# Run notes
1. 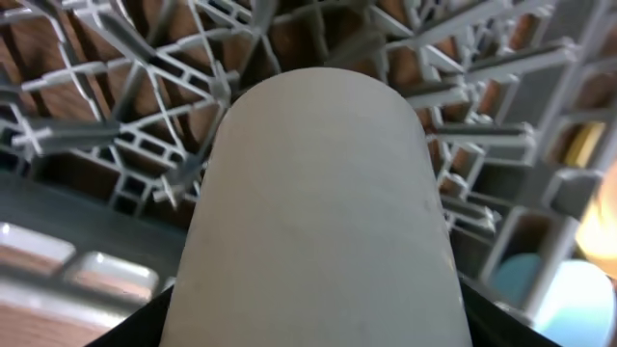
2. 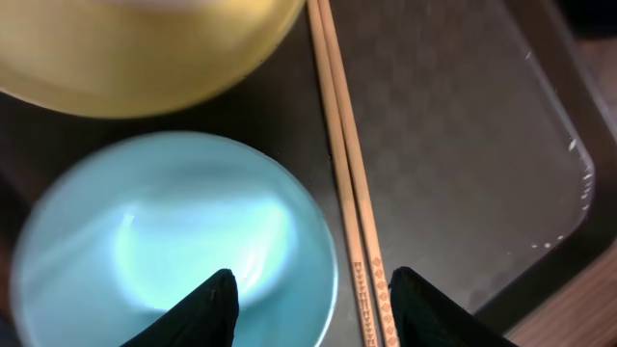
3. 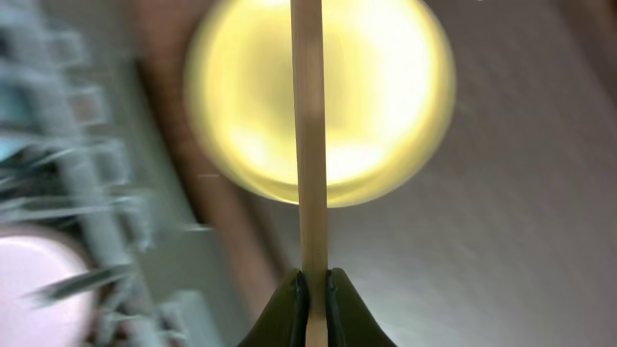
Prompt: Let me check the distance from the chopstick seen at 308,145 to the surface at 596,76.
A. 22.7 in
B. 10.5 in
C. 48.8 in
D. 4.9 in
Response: B. 10.5 in

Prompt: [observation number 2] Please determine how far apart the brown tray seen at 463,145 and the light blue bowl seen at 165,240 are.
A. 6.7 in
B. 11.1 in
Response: A. 6.7 in

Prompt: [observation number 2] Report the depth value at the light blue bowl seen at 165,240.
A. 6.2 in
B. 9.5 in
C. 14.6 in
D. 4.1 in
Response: A. 6.2 in

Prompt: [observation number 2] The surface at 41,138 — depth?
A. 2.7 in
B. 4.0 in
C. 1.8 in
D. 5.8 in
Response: D. 5.8 in

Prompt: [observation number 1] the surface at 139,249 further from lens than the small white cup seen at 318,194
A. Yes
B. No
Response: A. Yes

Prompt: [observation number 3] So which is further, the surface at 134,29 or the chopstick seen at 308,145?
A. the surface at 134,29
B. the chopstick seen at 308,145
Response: A. the surface at 134,29

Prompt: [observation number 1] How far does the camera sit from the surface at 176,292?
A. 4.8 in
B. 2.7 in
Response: B. 2.7 in

